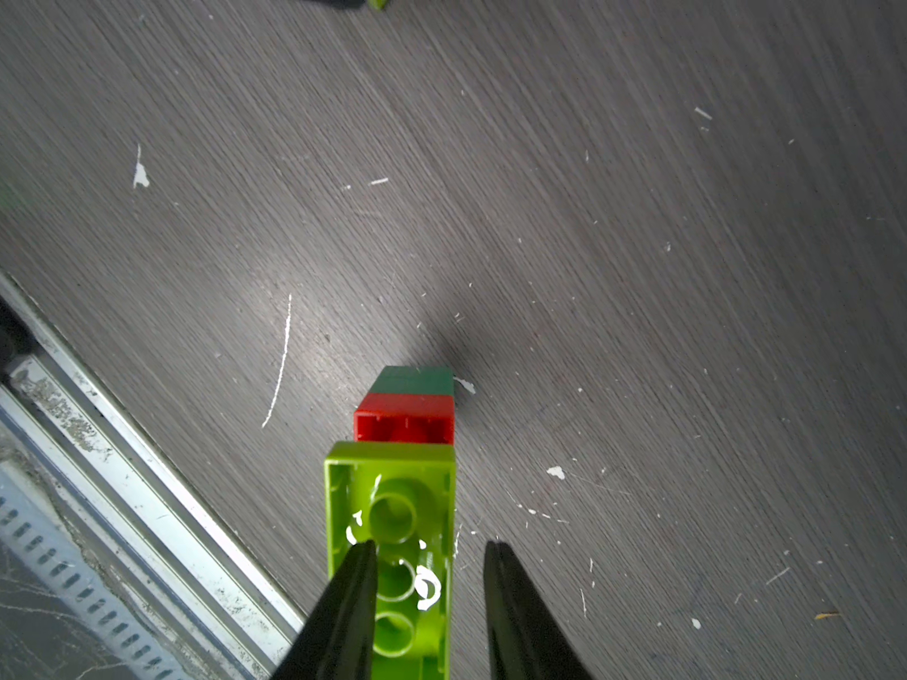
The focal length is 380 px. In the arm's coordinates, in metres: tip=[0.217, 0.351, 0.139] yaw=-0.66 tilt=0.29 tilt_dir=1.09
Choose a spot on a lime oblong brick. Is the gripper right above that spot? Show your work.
Lime oblong brick: pixel (391, 528)
Where the gripper would land: (440, 560)
Error right in the picture ≈ -0.012 m
Error up in the picture ≈ 0.010 m
Picture right, in the arm's axes = (cos(yaw), sin(yaw)) = (cos(-0.66), sin(-0.66)) = (0.790, -0.613)
Picture up, in the arm's axes = (-sin(yaw), cos(yaw)) = (0.613, 0.790)
Move = error right × picture right + error up × picture up = -0.012 × (0.790, -0.613) + 0.010 × (0.613, 0.790) = (-0.003, 0.015) m
New position = tip + move = (0.217, 0.351) + (-0.003, 0.015) = (0.214, 0.366) m
Length of the move = √((-0.003)² + 0.015²) = 0.015 m
Lined up (within 0.02 m)? 0.015 < 0.02, so yes
